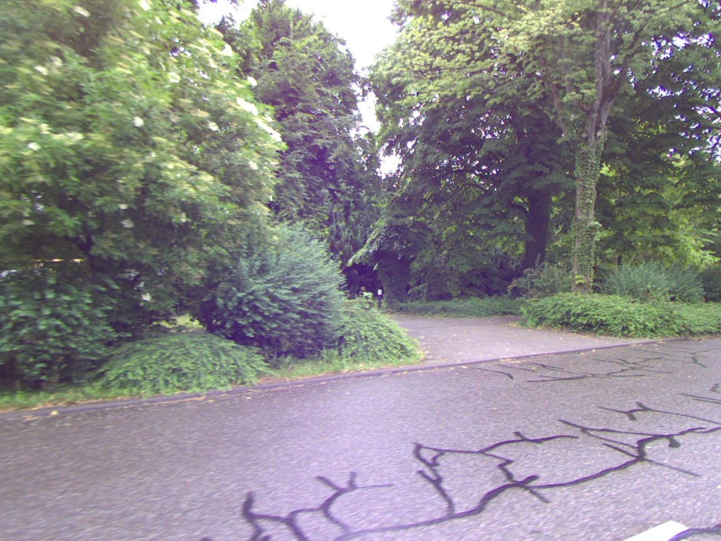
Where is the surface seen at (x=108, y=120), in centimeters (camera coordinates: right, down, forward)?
(-266, -151, 537)

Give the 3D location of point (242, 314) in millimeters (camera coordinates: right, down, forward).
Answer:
(-1699, 609, 7429)

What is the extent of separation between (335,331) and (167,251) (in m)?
3.16

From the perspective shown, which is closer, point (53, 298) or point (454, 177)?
point (53, 298)

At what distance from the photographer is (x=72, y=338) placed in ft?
20.0

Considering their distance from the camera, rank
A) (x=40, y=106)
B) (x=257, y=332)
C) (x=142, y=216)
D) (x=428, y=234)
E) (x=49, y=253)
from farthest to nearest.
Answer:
(x=428, y=234), (x=257, y=332), (x=142, y=216), (x=49, y=253), (x=40, y=106)

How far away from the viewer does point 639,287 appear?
13915 mm

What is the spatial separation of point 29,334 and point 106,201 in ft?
6.11

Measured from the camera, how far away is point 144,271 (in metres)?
6.78

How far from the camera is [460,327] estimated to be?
42.3 ft

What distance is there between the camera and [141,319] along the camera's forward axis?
317 inches

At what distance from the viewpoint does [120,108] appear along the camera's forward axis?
5.49 meters

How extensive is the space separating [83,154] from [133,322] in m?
3.43

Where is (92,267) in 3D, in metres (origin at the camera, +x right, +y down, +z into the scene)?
(-3.78, -0.03, 7.22)

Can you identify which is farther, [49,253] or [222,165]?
[222,165]

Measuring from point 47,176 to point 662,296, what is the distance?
1347cm

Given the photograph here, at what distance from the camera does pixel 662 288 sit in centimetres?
1337

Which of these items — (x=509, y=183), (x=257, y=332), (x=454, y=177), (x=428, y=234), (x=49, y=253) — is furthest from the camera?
(x=428, y=234)

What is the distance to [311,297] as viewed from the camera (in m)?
8.06

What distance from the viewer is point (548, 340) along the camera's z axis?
10844 millimetres

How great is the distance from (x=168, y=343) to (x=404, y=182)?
1575 centimetres

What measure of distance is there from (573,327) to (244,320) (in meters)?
8.97

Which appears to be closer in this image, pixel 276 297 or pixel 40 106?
pixel 40 106
